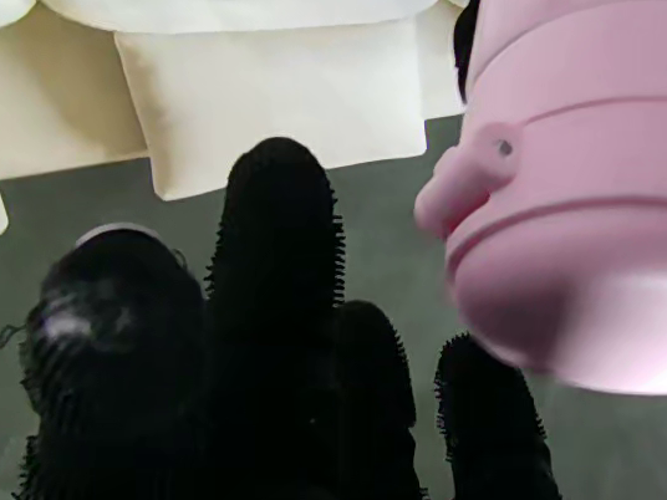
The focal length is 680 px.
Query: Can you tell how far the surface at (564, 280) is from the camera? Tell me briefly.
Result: From where the picture was taken, the surface at (564, 280) is about 10.0 cm away.
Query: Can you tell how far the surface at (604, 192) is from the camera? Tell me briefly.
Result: From where the picture was taken, the surface at (604, 192) is about 9.5 cm away.
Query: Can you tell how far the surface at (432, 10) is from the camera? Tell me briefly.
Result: From where the picture was taken, the surface at (432, 10) is about 75.5 cm away.
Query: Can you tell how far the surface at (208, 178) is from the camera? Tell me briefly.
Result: From where the picture was taken, the surface at (208, 178) is about 63.3 cm away.
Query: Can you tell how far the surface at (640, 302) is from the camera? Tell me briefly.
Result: From where the picture was taken, the surface at (640, 302) is about 9.4 cm away.
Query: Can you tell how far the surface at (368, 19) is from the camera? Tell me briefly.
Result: From where the picture was taken, the surface at (368, 19) is about 70.8 cm away.
